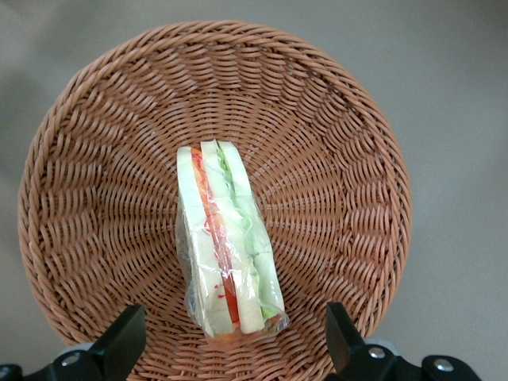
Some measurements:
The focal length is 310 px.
Q1. Which way should the camera turn, right or left, for the round reddish-brown wicker basket at (88,159) to leave the frame before whatever is at the centre of the current view does?
A) right
B) left
A1. A)

Q2. Turning the photo upside down by spinning it 180 degrees, on which side would the round reddish-brown wicker basket at (88,159) appear, right or left?
A) left
B) right
A2. B)

